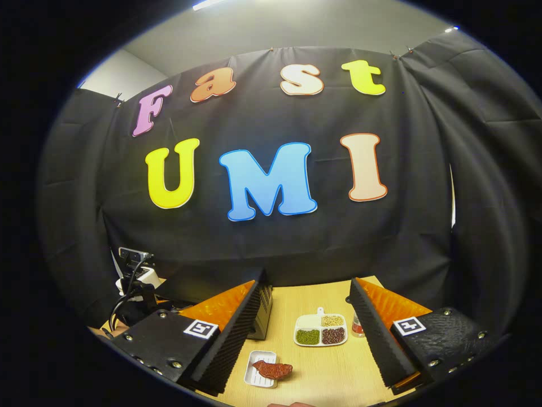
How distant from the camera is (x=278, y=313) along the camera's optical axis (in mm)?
512

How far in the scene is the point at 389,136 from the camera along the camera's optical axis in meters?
0.537

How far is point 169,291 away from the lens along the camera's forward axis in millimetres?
420

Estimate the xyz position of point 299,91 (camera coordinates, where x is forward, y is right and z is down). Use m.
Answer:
(0.571, 0.089, -0.498)

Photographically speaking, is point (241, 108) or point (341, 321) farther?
point (241, 108)

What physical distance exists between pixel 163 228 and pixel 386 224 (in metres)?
0.920

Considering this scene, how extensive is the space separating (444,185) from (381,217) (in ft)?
1.063

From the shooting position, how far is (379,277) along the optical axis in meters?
0.599

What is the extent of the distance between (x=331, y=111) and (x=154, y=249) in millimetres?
1002

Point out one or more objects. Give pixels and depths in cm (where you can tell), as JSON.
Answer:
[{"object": "small white tray", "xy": [258, 377]}, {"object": "white divided dish", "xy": [321, 332], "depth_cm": 37.6}]

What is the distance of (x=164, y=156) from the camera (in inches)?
25.40

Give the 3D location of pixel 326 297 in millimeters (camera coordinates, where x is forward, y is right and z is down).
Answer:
(548, 186, 385)

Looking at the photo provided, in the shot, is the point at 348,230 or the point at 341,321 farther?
the point at 348,230

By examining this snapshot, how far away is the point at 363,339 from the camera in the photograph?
0.305 meters

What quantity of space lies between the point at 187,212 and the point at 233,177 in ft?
0.814

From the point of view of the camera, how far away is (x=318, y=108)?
569 millimetres

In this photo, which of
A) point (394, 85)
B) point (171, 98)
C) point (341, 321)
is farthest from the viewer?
point (171, 98)

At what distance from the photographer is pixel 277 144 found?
604 mm
